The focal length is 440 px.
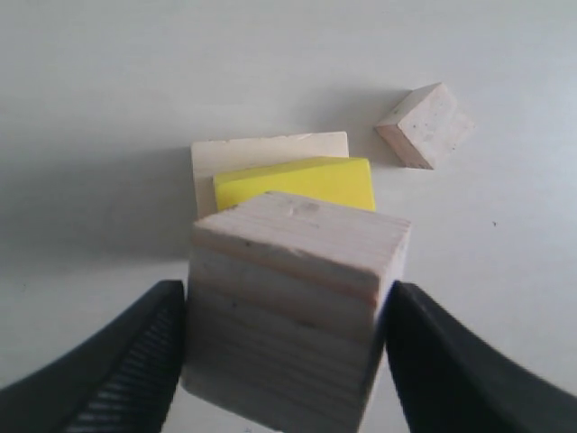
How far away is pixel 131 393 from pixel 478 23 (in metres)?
0.326

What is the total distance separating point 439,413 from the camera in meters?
0.087

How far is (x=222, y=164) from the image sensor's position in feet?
0.717

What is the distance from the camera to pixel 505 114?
0.326 meters

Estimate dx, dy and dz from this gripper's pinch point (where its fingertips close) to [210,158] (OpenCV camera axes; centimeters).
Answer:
(-3.9, -5.0, 9.8)

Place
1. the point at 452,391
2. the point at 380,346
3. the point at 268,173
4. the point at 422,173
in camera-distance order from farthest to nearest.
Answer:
the point at 422,173, the point at 268,173, the point at 380,346, the point at 452,391

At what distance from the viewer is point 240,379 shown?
108 millimetres

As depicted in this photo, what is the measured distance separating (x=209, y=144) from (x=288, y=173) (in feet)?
0.217

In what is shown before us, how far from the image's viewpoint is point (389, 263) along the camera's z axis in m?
0.099

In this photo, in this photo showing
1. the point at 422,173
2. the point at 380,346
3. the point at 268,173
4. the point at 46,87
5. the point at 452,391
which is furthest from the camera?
the point at 422,173

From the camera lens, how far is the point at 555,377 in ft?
1.163

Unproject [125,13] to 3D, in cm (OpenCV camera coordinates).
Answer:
(-10.0, -11.3, 27.9)

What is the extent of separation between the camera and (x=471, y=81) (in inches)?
12.58

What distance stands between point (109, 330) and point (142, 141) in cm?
21.7

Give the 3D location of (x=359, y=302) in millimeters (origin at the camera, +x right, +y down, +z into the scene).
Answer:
(15, 23, 94)

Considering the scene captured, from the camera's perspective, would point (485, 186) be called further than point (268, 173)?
Yes

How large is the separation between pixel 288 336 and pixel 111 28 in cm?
24.9

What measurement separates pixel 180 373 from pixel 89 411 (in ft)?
0.177

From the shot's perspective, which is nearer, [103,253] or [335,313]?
[335,313]

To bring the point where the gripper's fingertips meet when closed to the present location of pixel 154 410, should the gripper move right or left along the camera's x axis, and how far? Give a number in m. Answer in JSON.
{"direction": "left", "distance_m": 0.030}

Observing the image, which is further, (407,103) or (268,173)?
(407,103)

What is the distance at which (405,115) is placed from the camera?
0.910 ft

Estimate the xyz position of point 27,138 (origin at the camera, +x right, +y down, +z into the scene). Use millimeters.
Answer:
(-160, -36, 277)

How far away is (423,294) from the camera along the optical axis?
0.358ft

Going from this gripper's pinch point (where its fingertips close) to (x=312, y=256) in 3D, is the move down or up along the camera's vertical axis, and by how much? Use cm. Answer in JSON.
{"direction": "up", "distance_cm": 1.9}

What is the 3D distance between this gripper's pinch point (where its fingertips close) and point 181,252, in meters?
0.193

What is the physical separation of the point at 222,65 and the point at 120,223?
12.3 centimetres
